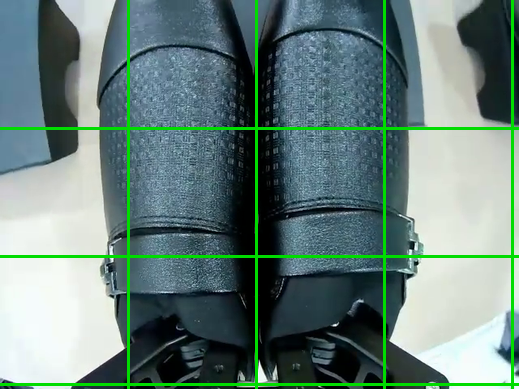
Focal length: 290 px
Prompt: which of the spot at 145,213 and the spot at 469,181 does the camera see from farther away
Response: The spot at 469,181

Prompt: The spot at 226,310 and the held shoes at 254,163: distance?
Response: 5.6 cm

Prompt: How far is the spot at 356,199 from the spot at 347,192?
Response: 0.4 cm

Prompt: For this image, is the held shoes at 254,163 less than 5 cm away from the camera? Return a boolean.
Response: False

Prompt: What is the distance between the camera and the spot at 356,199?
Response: 9.5 cm

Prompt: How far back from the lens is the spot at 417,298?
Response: 35.0 cm

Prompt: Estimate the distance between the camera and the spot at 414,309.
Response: 35.0 cm

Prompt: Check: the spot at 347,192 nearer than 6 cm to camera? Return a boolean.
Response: False

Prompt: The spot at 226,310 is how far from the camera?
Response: 9.4 cm

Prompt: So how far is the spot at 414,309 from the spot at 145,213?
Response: 39.1 cm

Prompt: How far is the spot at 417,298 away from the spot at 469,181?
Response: 18.5 cm

